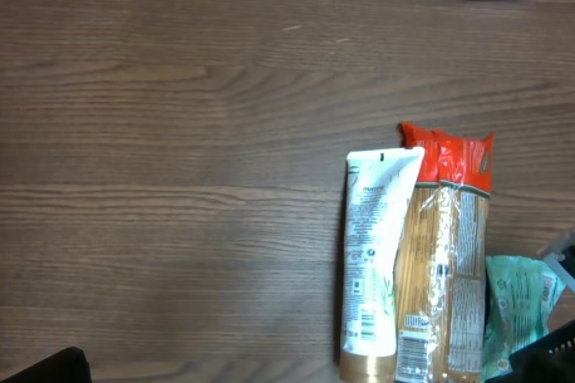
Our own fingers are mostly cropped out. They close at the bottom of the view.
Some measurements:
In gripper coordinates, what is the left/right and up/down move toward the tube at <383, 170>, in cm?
Go 7.8 cm to the right and 4.5 cm down.
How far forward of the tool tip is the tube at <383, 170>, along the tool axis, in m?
Estimated 0.287 m.
